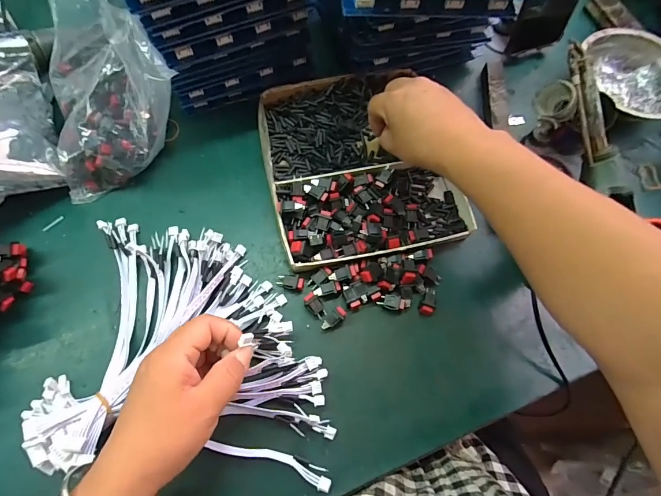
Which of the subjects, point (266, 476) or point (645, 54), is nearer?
point (266, 476)

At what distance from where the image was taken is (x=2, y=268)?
0.283 meters

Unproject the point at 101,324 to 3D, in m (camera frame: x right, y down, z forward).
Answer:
(-0.211, 0.071, 0.317)

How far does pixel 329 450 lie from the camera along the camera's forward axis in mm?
300

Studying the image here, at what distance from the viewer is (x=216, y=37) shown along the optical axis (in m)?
0.344

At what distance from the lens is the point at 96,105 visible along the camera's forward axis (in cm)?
34.4

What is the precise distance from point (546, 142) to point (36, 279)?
54.3 cm

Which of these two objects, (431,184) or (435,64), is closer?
(431,184)

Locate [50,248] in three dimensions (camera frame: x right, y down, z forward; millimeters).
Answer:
(-275, 0, 337)

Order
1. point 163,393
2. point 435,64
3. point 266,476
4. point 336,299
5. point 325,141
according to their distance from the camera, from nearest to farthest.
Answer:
1. point 163,393
2. point 266,476
3. point 336,299
4. point 325,141
5. point 435,64

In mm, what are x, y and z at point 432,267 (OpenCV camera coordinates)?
(99, 20, 361)

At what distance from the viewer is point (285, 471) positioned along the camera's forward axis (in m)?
0.290

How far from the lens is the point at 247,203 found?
0.373 metres

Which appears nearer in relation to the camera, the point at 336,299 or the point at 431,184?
the point at 336,299

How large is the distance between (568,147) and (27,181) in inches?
21.55

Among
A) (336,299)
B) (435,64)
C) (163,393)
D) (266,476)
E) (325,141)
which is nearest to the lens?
(163,393)

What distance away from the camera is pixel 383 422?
31.3cm

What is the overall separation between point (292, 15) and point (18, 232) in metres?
0.348

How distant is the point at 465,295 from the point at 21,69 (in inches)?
19.61

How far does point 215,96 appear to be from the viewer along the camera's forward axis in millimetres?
403

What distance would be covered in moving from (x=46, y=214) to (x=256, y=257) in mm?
219

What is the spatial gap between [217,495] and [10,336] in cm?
23.3

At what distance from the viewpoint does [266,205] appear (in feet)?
1.218
